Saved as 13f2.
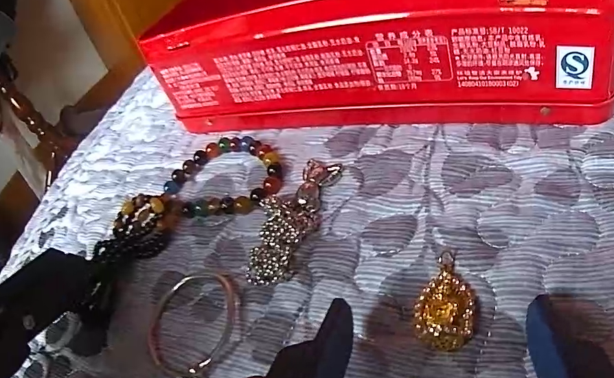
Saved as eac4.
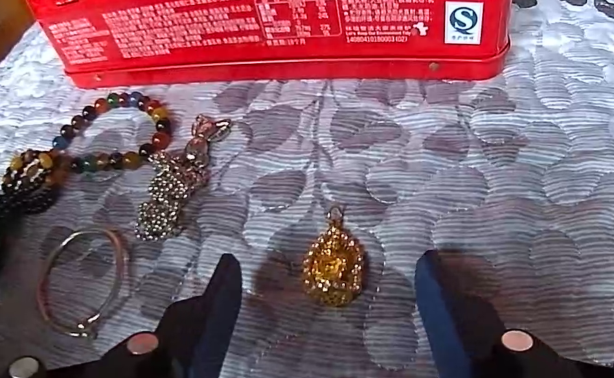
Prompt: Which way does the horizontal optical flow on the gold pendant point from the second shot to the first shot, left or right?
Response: Right

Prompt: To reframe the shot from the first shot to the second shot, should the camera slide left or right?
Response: Right

